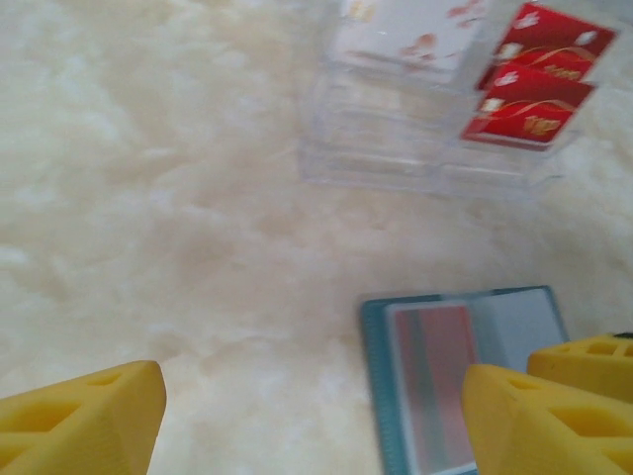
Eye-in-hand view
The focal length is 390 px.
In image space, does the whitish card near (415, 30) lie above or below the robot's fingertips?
above
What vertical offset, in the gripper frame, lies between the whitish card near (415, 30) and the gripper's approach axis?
up by 8.3 centimeters
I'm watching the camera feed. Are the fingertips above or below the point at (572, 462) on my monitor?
above
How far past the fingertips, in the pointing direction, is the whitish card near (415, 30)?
18.1 centimeters
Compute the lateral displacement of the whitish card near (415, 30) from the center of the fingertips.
right by 5.8 centimeters
